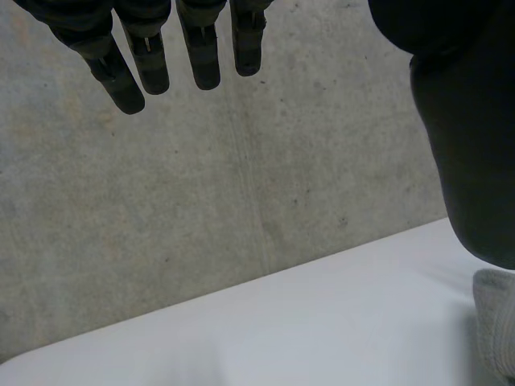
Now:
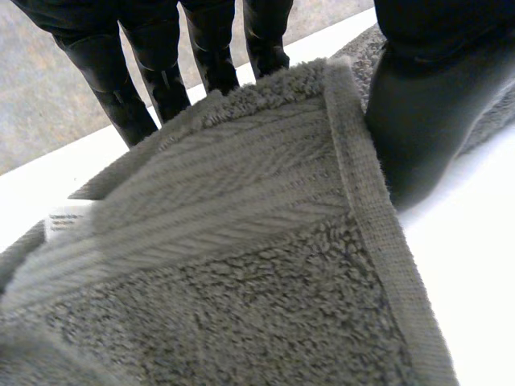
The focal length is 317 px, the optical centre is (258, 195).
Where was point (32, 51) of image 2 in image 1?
[106, 245]
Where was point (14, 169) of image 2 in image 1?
[53, 343]
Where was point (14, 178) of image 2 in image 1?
[48, 360]
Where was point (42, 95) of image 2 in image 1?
[101, 280]
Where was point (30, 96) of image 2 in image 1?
[91, 281]
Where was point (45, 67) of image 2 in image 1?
[112, 258]
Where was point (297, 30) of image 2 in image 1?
[345, 241]
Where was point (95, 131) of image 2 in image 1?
[136, 316]
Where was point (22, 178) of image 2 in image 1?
[54, 363]
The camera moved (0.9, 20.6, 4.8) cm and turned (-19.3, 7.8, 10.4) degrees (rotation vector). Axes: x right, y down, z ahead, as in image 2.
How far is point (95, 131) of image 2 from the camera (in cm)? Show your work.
Same point in image 1: (136, 316)
Lens distortion: small
Corrected for the turn = (136, 316) rotated by (19.3, -7.8, -10.4) degrees = (110, 231)
Parallax in y = 231 − 131 = 100 px
Pixels from centre = 231 − 195 = 36 px
Depth = (focal length × move down − pixels from centre × move ahead) / parallax = (317 × 20.6 − 36 × 4.8) / 100 = (6530.2 − 172.8) / 100 = 6357.4 / 100 = 63.6 cm
